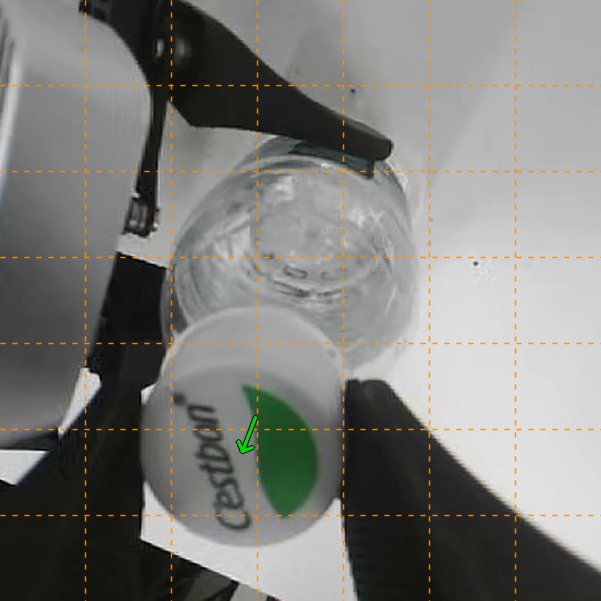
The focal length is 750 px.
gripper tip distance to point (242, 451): 1.5 centimetres
